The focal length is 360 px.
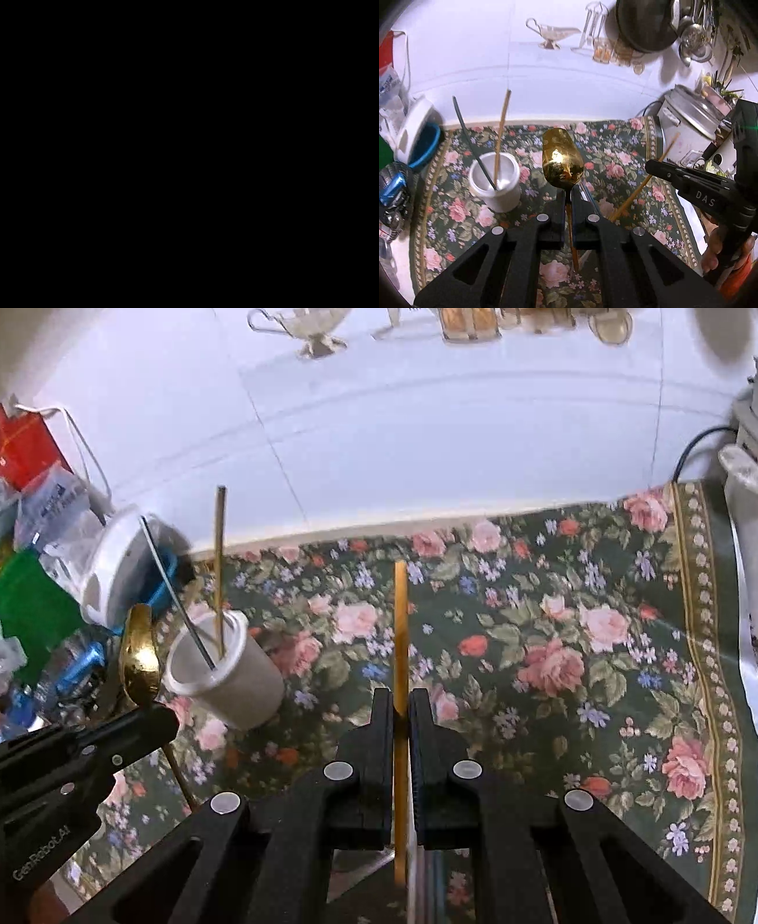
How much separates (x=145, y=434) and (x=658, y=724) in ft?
2.19

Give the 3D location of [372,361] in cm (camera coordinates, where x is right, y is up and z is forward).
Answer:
(-0.8, 24.5, 28.1)

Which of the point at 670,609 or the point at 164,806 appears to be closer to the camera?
the point at 670,609

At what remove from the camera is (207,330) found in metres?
0.26

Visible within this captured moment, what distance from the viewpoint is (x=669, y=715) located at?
21.9 centimetres

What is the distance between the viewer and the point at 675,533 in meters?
0.24

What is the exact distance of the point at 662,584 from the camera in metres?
0.26

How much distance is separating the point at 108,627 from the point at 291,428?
1.233 feet

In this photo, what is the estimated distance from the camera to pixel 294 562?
1.589 feet

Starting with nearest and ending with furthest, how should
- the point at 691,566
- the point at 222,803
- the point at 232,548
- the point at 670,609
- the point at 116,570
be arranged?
1. the point at 222,803
2. the point at 691,566
3. the point at 670,609
4. the point at 116,570
5. the point at 232,548

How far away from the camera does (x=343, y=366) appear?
0.29 metres

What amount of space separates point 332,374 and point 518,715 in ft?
1.19

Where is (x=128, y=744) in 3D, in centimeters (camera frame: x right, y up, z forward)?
(-10.8, -5.5, 12.0)

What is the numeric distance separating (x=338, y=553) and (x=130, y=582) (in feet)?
1.06

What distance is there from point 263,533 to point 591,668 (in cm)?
44.4

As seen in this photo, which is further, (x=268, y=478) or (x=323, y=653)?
(x=268, y=478)

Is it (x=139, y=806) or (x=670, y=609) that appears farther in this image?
(x=139, y=806)

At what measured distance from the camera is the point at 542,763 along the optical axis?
0.23 m

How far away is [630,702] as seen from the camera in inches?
9.45

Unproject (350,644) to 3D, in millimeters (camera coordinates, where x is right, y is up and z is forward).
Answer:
(-30, -30, 368)

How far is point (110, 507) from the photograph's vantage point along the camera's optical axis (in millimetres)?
485

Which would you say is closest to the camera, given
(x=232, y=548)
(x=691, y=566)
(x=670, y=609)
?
(x=691, y=566)

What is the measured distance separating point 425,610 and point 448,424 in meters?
0.20
